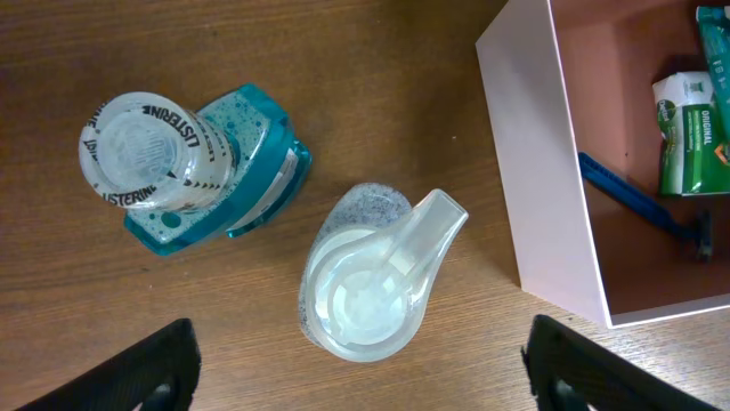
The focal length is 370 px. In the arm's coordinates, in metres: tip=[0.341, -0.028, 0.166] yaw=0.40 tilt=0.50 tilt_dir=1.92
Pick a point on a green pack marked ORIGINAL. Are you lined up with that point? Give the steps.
Green pack marked ORIGINAL: at (696, 169)
Going straight down, the gripper lands at: (361, 325)
Offset right in the picture ≈ 0.232 m
Offset up in the picture ≈ 0.069 m
Picture right, in the arm's axes = (cos(yaw), sin(yaw)) = (cos(0.40), sin(0.40)) = (0.921, 0.389)
Picture up, in the arm's axes = (-sin(yaw), cos(yaw)) = (-0.389, 0.921)
Move = offset right · picture right + offset up · picture up = 0.232 · (0.921, 0.389) + 0.069 · (-0.389, 0.921) = (0.187, 0.154) m
Goal = tip + move = (0.341, -0.028) + (0.187, 0.154) = (0.528, 0.126) m
Distance to move = √(0.187² + 0.154²) = 0.242 m
Lined up (within 0.02 m)? 0.242 ≥ 0.02, so no
